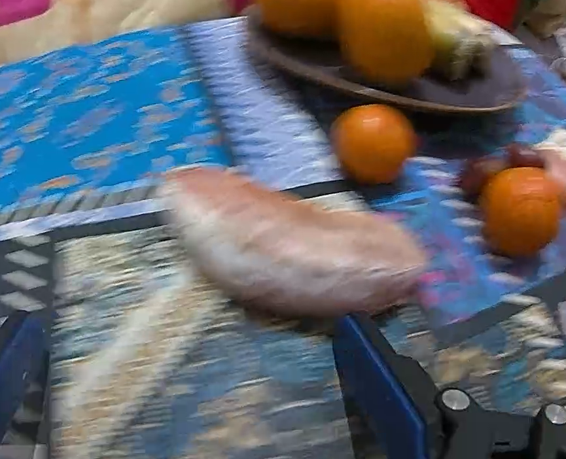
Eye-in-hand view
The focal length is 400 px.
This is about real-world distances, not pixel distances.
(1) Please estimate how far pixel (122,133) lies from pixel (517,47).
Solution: 357 mm
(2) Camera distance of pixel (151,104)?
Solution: 198 mm
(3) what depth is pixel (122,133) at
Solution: 181 mm
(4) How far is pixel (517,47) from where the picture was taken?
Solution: 308 mm
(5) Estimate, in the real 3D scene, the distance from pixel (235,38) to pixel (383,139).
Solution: 154 mm
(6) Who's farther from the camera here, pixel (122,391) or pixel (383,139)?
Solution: pixel (383,139)
